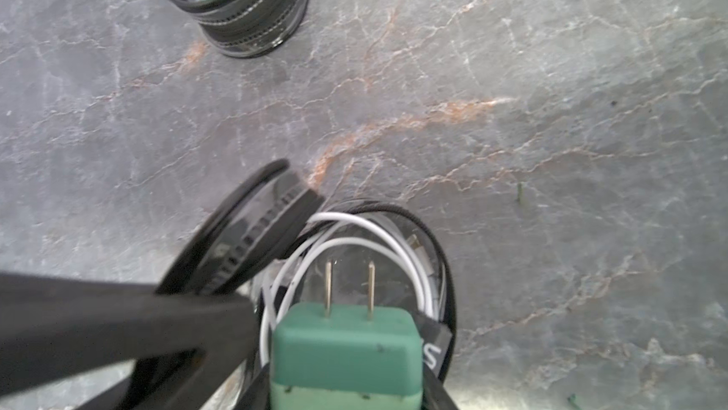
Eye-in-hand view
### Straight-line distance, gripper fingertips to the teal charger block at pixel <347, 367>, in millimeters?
28

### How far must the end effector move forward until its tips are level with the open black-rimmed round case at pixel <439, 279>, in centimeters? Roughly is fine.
5

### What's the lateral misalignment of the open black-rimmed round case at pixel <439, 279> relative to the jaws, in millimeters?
right 45

